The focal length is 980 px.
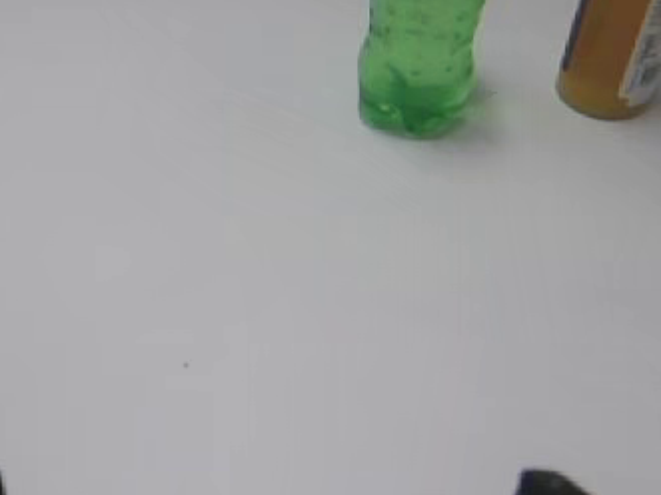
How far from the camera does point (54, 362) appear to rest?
1.243ft

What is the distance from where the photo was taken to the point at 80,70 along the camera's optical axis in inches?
20.29

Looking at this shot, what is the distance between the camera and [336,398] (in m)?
0.382

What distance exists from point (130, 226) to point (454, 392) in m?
0.160

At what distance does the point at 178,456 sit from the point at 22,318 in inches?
3.66

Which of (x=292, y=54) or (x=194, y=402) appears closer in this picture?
(x=194, y=402)

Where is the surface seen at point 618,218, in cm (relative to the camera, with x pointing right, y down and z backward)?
(13.1, -1.3, -47.2)

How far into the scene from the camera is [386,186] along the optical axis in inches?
18.56

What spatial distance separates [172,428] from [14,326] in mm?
82

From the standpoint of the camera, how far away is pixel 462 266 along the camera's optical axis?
439 millimetres

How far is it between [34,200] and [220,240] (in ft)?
0.292

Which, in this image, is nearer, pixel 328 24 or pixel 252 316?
pixel 252 316

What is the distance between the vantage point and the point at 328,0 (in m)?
0.582

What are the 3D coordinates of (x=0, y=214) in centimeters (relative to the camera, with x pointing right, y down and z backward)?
(-14.9, -1.5, -43.4)

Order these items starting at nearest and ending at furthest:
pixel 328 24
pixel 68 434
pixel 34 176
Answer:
1. pixel 68 434
2. pixel 34 176
3. pixel 328 24

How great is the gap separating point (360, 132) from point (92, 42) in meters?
0.159

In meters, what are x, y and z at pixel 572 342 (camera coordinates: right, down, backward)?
(0.098, 0.039, -0.415)

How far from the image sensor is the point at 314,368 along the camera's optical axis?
0.391m

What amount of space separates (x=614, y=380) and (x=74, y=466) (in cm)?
21.3

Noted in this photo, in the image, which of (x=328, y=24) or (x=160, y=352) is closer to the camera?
(x=160, y=352)

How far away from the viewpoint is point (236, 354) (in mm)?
391

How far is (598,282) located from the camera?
1.446 ft

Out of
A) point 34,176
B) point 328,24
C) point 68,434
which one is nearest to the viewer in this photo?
point 68,434
